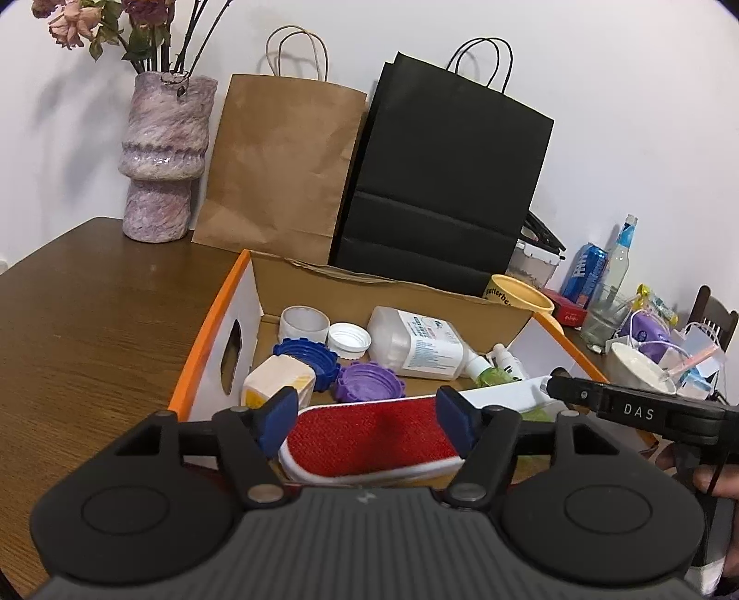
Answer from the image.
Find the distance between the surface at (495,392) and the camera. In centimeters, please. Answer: 23.9 cm
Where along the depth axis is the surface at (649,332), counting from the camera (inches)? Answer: 18.5 in
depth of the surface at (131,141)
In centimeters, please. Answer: 33.7 cm
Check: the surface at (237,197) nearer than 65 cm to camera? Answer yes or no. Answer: yes
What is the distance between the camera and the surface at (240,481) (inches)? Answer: 2.4 in
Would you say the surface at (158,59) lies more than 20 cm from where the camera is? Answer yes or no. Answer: yes
